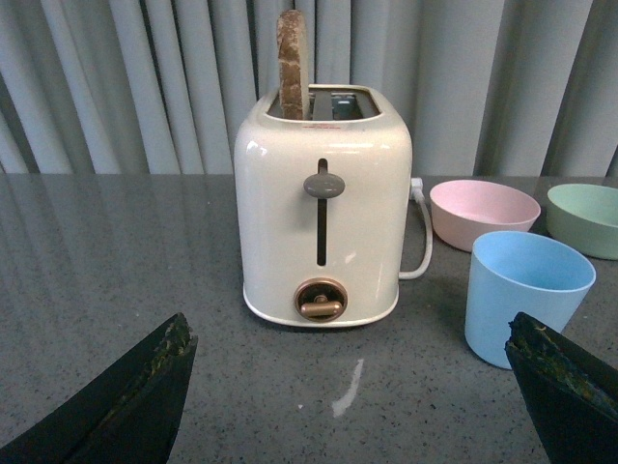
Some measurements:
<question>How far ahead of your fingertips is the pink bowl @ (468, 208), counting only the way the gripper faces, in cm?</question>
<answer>36.6 centimeters</answer>
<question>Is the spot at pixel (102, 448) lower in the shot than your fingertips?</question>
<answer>yes</answer>
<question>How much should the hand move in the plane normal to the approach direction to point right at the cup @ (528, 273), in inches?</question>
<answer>6.4 inches right, then 4.1 inches down</answer>
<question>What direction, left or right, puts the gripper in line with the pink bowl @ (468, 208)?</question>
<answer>right</answer>
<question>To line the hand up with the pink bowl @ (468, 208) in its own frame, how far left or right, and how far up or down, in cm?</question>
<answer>19.6 centimeters right, then 14.4 centimeters down</answer>
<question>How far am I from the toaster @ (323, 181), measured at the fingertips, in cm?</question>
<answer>13.1 centimeters</answer>
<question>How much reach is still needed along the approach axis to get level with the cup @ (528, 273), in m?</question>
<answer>0.168 meters</answer>
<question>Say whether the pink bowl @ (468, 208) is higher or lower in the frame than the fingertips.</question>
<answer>higher</answer>
